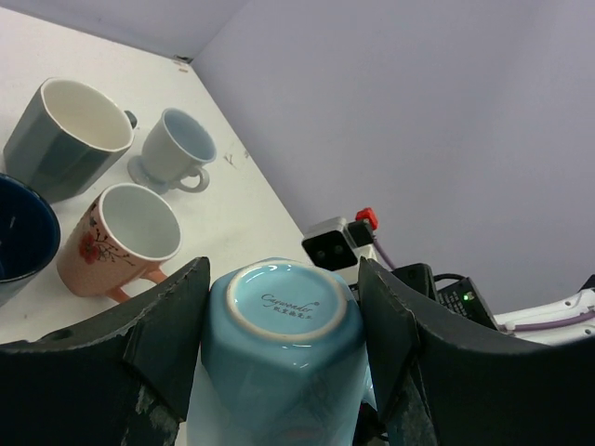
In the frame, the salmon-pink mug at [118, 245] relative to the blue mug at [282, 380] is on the left.
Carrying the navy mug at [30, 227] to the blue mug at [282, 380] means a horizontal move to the right in the frame.
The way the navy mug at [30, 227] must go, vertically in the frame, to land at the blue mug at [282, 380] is down.
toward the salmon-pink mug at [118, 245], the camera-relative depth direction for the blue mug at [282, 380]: farther
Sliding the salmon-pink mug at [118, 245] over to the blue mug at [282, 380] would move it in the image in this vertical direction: down.
